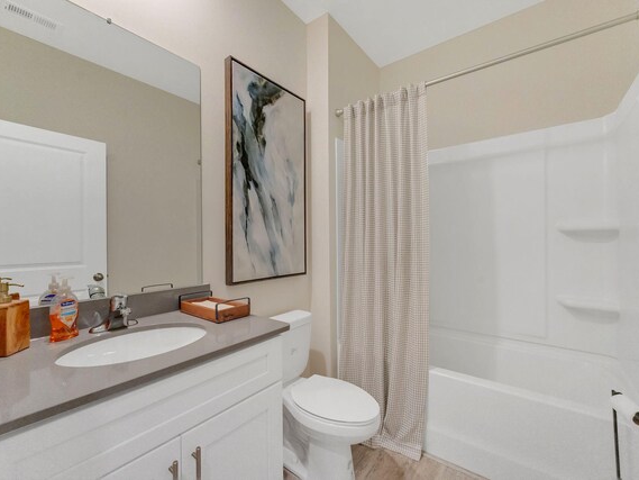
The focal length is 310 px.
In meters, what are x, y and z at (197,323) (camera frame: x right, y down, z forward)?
(-0.47, 0.32, 1.18)

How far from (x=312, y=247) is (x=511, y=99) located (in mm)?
1671

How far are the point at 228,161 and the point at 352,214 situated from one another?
2.70ft

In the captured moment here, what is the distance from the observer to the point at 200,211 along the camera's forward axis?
145 cm

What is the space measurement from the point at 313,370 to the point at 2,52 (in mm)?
2082

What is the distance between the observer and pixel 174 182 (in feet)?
4.52

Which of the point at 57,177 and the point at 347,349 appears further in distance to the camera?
the point at 347,349

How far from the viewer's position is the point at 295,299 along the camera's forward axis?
1999 mm

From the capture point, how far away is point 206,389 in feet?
3.02

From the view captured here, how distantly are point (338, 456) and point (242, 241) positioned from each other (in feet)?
3.59

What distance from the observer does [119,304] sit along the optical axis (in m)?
1.12

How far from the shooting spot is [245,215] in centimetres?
163

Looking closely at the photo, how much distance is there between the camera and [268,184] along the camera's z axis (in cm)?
176

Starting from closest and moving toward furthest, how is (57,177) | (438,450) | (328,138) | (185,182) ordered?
(57,177) → (185,182) → (438,450) → (328,138)

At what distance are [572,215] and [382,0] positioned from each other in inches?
69.5

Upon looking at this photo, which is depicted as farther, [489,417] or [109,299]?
[489,417]

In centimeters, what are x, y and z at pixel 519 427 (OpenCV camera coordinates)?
(94, 88, 150)

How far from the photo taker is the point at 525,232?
2.11 metres

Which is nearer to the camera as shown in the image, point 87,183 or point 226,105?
point 87,183

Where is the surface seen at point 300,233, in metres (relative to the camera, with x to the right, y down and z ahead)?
(-0.12, -0.04, 2.00)

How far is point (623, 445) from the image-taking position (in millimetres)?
1216

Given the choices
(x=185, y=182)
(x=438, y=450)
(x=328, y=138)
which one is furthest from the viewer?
(x=328, y=138)

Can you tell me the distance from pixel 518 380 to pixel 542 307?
1.63 feet
